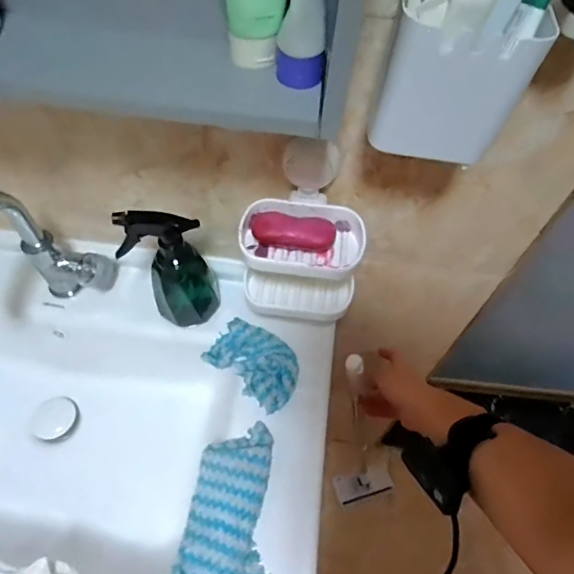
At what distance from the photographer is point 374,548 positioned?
3.580 ft

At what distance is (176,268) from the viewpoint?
54.5 cm

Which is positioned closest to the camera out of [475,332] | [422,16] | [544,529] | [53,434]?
[422,16]

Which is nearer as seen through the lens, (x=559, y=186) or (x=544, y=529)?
(x=544, y=529)

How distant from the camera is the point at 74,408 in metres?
0.681

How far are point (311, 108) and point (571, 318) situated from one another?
102.0cm

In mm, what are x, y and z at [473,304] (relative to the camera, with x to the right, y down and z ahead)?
(278, 26, 676)

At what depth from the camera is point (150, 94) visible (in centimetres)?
39.7

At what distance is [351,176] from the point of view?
499 millimetres

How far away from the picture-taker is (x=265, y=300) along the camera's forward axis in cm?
56.5

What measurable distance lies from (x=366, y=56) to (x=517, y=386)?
45.61 inches

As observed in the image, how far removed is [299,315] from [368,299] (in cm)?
16.3

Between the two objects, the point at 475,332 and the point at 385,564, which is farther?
the point at 475,332

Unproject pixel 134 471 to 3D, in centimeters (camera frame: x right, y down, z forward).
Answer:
(-23.0, 27.8, 68.3)

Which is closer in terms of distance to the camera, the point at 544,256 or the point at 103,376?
the point at 103,376

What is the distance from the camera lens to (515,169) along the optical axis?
46.0cm

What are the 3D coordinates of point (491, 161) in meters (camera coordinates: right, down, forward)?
(0.205, -0.126, 0.453)

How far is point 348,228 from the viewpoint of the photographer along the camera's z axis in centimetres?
51.5

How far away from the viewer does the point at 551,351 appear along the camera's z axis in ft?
3.850

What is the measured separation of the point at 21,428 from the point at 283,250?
1.597 feet

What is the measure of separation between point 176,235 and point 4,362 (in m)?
0.384

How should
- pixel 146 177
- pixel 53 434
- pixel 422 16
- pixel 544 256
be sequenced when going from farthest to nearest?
pixel 544 256
pixel 53 434
pixel 146 177
pixel 422 16

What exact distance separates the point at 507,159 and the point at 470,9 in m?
0.205
